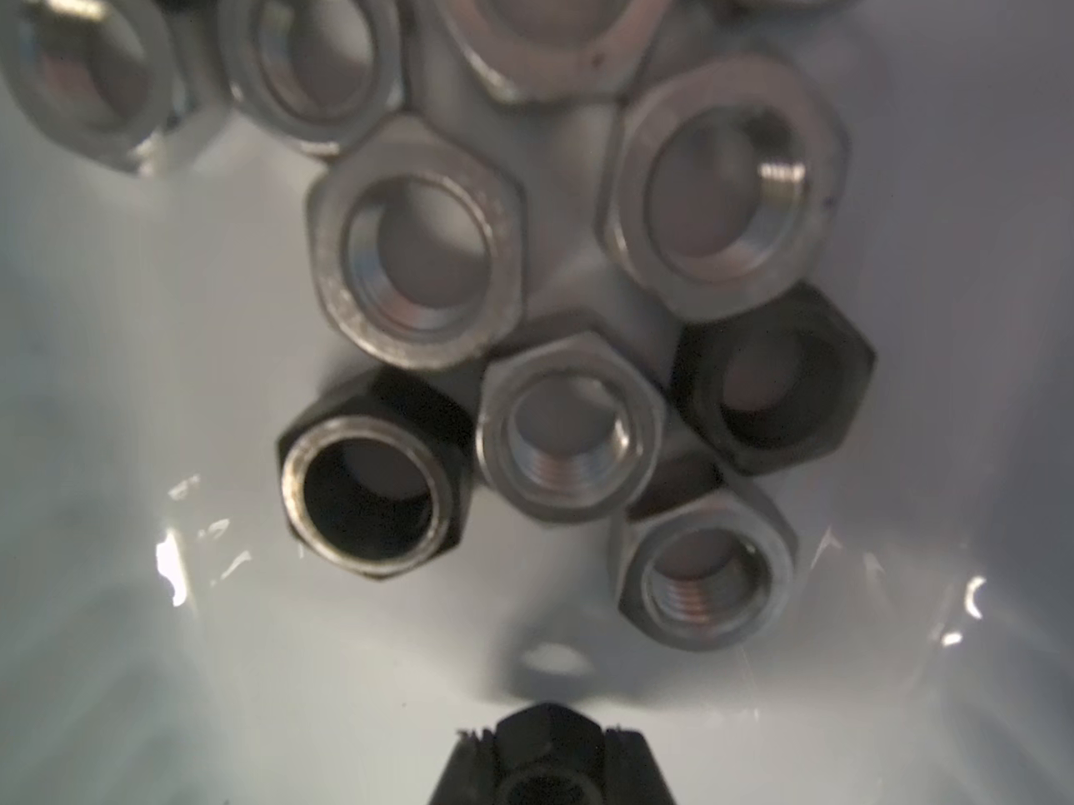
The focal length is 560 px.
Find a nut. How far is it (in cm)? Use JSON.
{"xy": [418, 217], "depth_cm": 6.9}
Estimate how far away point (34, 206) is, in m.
0.065
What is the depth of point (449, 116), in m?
0.066
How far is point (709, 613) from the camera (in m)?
0.088
